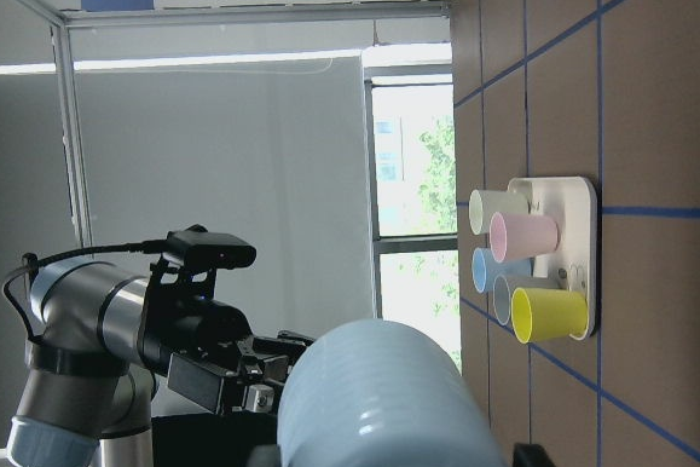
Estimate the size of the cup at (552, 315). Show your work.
Physical span ≈ 10.0 cm
Edges: (512, 315), (588, 315)
Span in pixels = 588 - 512 = 76 px
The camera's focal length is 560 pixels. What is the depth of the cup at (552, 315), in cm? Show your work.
Distance = focal length × physical span / span in pixels = 560 × 10.0 / 76 = 73.7 cm
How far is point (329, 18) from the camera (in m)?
1.407
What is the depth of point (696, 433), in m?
0.546
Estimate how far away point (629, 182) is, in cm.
63.4
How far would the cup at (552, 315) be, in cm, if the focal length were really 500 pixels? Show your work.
Distance = focal length × physical span / span in pixels = 500 × 10.0 / 76 = 65.8 cm
